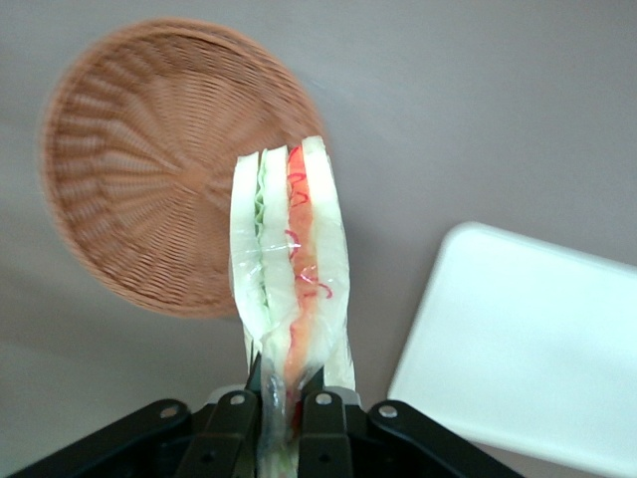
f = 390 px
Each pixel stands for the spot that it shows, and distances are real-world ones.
How far is pixel (x=503, y=104) to pixel (x=67, y=124)? No need to be exact.
45 centimetres
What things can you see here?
A wrapped sandwich, a round wicker basket, a white rectangular board or tray, and a black gripper.
Please estimate how far the flat cream-white rectangular tray @ (x=528, y=350) lies from the round reddish-brown wicker basket @ (x=148, y=208). No need to be exact.
49 centimetres
What is the distance between the camera and pixel (x=552, y=276)? No need to be exact.
45 centimetres
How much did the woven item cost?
The photo can't tell me that.
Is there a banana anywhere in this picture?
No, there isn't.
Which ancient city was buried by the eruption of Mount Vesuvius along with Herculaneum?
Pompeii was buried along with Herculaneum in AD 79.
Camera distance of the flat cream-white rectangular tray @ (x=528, y=350)? No need to be exact.
48 centimetres
